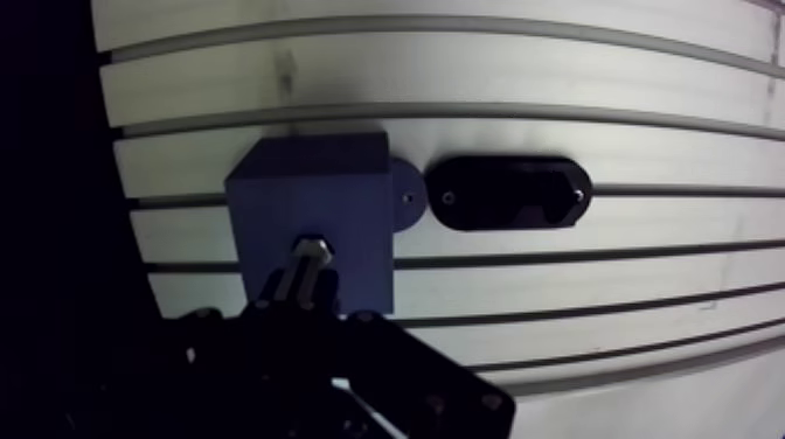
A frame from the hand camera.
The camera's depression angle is 65°.
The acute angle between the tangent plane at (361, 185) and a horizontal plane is 4°.
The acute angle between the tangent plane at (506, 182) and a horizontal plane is 72°.
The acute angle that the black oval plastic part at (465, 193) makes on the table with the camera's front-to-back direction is 80°.
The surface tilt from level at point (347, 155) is 90°.
